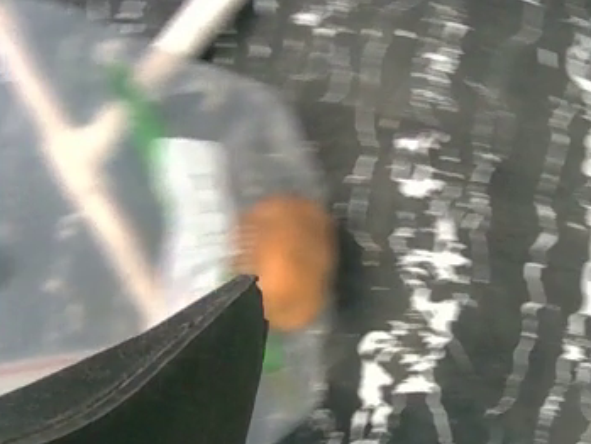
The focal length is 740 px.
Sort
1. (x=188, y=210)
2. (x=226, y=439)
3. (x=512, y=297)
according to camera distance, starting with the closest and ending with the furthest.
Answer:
(x=226, y=439), (x=188, y=210), (x=512, y=297)

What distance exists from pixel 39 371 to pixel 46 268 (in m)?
0.046

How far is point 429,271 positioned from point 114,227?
19.8 centimetres

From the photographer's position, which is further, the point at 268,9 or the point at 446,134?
the point at 268,9

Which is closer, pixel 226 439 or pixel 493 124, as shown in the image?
pixel 226 439

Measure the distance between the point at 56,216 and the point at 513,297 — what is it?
25.5 cm

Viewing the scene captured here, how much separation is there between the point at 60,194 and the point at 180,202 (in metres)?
0.066

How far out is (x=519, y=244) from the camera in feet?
1.420

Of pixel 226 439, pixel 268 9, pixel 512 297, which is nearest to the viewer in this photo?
pixel 226 439

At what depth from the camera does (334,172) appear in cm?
51.6

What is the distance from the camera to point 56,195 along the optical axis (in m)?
0.355

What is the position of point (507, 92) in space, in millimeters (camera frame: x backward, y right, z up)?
(-439, 131, 80)

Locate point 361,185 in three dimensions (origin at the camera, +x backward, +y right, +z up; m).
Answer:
(-0.503, 0.046, 0.025)

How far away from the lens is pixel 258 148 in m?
0.485

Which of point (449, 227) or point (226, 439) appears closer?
point (226, 439)

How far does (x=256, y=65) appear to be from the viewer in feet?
1.836

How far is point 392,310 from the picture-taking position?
48.6 centimetres

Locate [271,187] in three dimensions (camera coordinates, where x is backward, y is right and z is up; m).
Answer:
(-0.486, -0.013, 0.023)

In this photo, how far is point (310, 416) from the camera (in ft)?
1.717

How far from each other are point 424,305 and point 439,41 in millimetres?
173

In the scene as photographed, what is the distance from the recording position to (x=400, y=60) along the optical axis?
48.6 centimetres

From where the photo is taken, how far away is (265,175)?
48.3cm

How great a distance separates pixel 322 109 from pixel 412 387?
0.201 m
